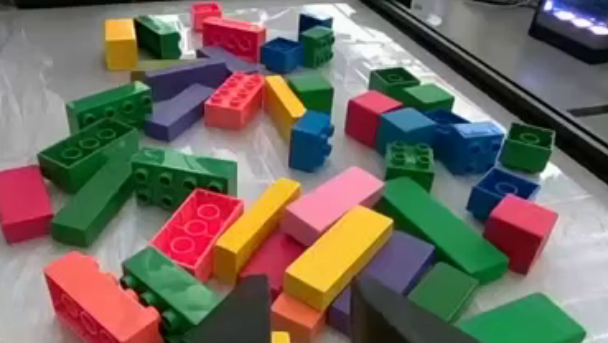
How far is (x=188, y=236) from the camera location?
0.952 ft

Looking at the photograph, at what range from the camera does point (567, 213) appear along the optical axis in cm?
36.0

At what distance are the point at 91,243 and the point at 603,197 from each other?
0.34 meters

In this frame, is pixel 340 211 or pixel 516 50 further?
pixel 516 50

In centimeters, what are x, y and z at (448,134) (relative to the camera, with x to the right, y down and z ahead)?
(10.1, -2.5, 39.1)

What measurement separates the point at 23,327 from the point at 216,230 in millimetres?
112

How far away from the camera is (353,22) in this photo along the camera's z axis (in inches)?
26.36

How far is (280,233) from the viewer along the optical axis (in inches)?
12.01

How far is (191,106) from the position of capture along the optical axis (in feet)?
1.38

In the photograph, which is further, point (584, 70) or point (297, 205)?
point (584, 70)

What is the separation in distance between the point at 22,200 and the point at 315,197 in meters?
0.17

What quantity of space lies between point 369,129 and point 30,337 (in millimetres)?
273

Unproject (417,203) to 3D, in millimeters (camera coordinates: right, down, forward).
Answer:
(69, 20, 336)

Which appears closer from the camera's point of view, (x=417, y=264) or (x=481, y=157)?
(x=417, y=264)

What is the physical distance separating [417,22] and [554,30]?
115.69 inches

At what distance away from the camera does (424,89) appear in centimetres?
44.5

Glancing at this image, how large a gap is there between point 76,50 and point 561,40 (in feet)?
10.44

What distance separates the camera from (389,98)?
0.46 m

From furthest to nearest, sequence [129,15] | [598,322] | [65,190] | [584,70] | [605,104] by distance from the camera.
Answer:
[584,70] → [605,104] → [129,15] → [65,190] → [598,322]

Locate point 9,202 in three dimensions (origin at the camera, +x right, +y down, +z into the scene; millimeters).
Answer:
(-175, 18, 298)

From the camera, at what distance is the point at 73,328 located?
24.7 cm

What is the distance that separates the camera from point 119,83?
0.48 meters

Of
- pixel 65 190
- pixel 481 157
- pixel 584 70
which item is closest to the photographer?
pixel 65 190
